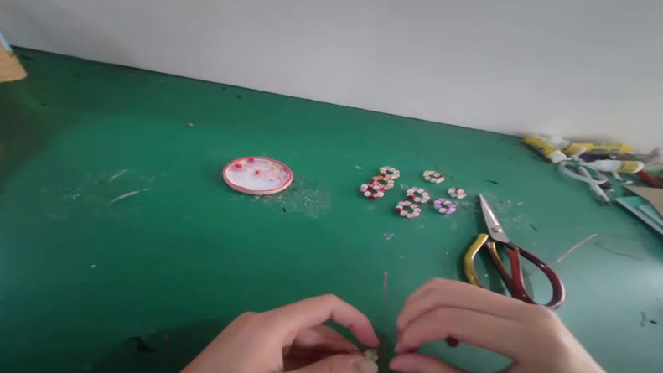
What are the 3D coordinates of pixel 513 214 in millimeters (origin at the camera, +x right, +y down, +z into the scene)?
(255, 53, 359)

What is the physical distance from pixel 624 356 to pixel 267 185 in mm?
412

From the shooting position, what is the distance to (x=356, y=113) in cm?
50.3

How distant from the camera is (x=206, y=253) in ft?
0.69

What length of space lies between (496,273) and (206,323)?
0.922ft

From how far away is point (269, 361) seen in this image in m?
0.11

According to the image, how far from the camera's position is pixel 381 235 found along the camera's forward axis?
0.27 m

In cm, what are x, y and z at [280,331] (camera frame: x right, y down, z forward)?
(-2.6, 9.7, 11.8)

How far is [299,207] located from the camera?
281 millimetres

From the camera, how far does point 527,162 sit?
509 mm

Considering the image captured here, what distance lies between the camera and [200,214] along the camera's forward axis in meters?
0.24

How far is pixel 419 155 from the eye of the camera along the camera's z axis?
17.12 inches

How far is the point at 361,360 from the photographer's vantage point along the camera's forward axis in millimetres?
126

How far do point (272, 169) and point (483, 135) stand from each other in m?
0.47

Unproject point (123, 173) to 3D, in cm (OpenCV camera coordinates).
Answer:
(-21.2, -1.5, 26.9)

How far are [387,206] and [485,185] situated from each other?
19.2cm

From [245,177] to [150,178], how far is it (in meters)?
0.09
